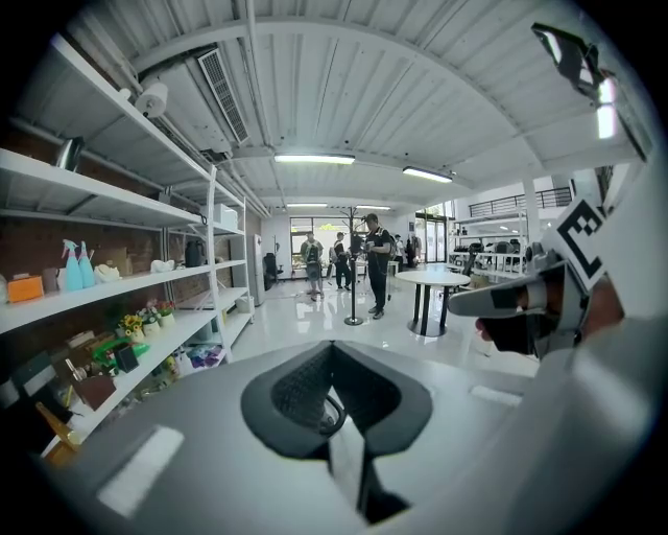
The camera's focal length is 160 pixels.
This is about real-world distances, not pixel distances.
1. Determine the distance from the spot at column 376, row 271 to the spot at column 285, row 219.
3.99 m
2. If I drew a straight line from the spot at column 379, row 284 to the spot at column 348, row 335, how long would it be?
0.95 m
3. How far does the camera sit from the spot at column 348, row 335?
1.92 m
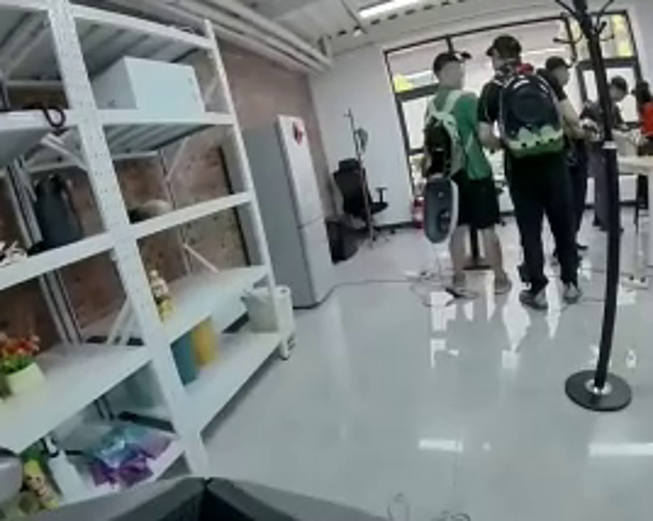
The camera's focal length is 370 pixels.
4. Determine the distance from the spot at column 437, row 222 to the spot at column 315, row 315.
1.09 m
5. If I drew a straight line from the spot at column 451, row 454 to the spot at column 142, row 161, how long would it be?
2.13 m
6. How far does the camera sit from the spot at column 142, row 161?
1.98 m
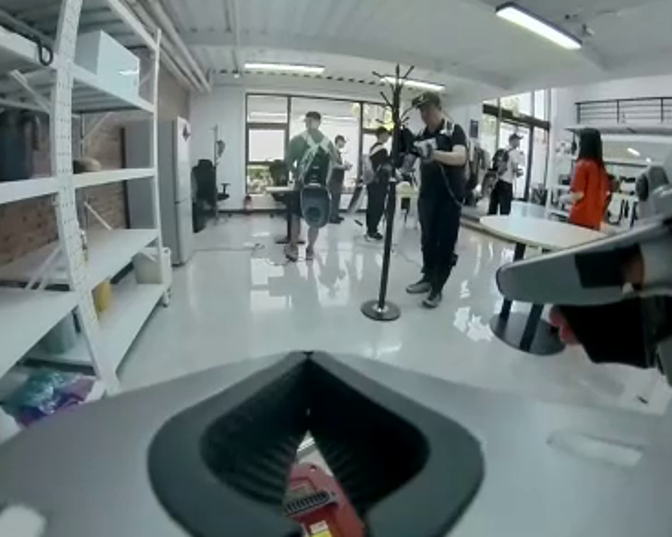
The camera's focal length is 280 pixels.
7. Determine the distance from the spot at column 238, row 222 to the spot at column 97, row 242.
3.40 m
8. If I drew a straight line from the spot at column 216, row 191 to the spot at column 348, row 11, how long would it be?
3.57 m
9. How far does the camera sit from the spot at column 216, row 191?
4.60 m
